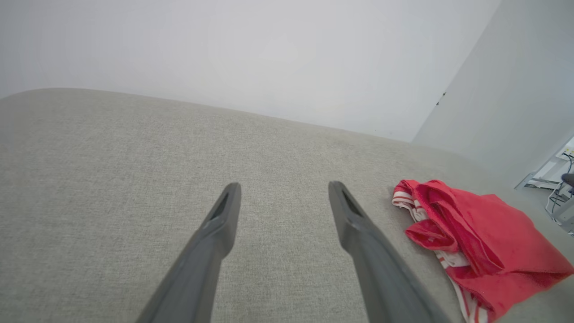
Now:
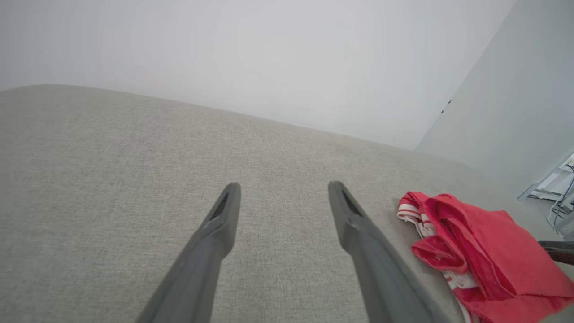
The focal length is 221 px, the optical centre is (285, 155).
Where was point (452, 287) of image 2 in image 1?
[444, 266]
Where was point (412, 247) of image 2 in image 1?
[407, 231]
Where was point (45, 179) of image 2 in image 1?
[59, 176]
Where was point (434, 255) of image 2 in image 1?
[427, 237]
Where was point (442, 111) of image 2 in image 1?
[437, 103]
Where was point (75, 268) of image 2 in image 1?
[95, 254]
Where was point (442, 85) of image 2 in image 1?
[436, 77]
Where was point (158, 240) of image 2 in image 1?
[169, 228]
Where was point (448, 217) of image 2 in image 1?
[438, 201]
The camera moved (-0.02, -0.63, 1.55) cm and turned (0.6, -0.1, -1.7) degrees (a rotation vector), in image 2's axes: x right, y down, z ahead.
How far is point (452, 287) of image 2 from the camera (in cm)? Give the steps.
In image 1: (444, 266)
Lens distortion: too large to triangulate
Depth by eye ~ 22.1 cm
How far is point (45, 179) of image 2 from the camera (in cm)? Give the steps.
In image 1: (59, 176)
Lens distortion: too large to triangulate
Depth by eye ~ 19.8 cm
